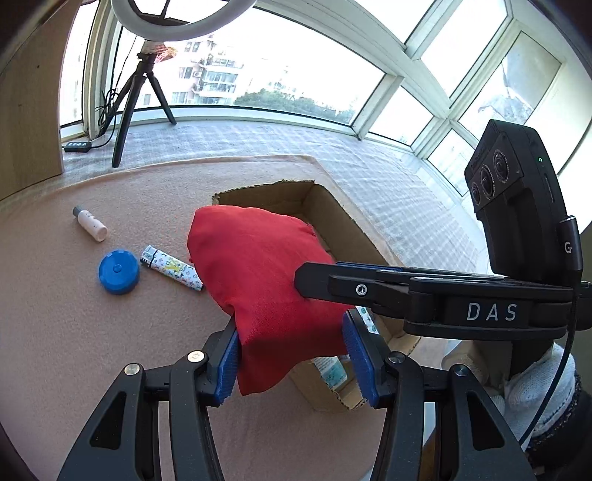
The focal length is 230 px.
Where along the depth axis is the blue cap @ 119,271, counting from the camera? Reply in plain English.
About 183 millimetres from the camera.
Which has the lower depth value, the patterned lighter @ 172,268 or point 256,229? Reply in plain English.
Point 256,229 is nearer the lens.
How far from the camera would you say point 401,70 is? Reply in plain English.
Roughly 570 millimetres.
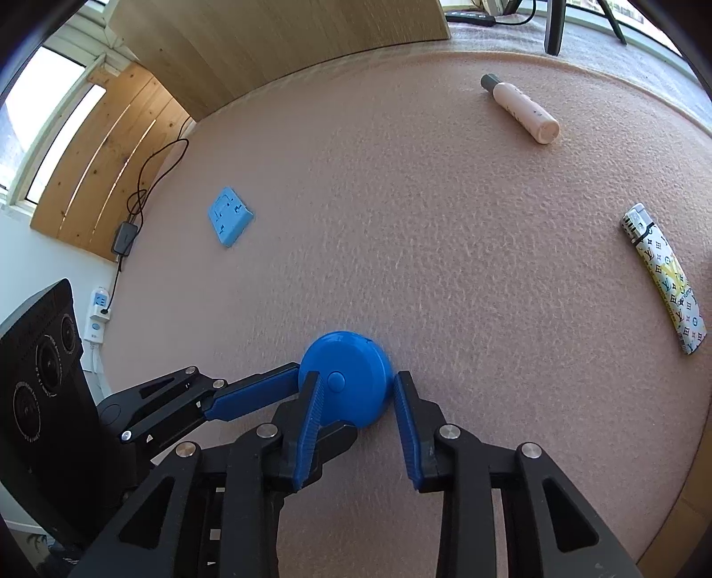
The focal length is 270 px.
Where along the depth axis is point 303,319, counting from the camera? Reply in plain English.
About 162 millimetres from the camera.
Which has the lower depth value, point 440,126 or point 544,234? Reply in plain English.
Point 544,234 is nearer the lens.
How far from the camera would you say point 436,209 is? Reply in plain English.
Roughly 140 millimetres.
